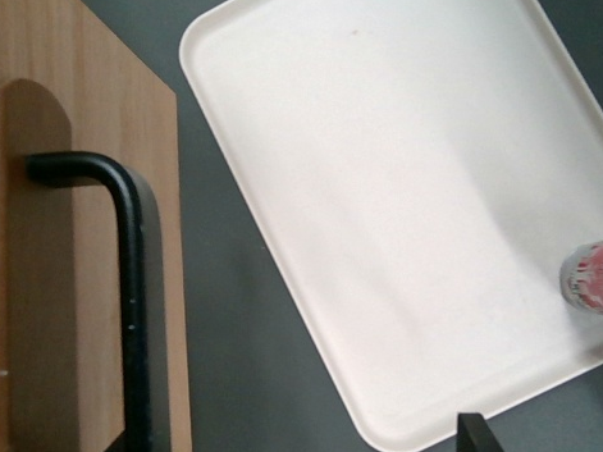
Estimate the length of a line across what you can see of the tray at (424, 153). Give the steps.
Actual size ~ 27.3 cm
Edge pixels: (270, 248), (590, 95)
Size in pixels = sqrt((590 - 270)**2 + (248 - 95)**2) = 355 px
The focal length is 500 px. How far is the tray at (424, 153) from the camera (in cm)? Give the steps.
Distance from the camera = focal length * actual size / size in pixels = 500 * 27.3 / 355 = 38.5 cm
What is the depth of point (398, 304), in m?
0.384
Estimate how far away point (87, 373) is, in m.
0.162
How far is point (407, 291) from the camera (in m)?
0.384
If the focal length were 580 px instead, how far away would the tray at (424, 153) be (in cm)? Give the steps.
Distance from the camera = focal length * actual size / size in pixels = 580 * 27.3 / 355 = 44.6 cm
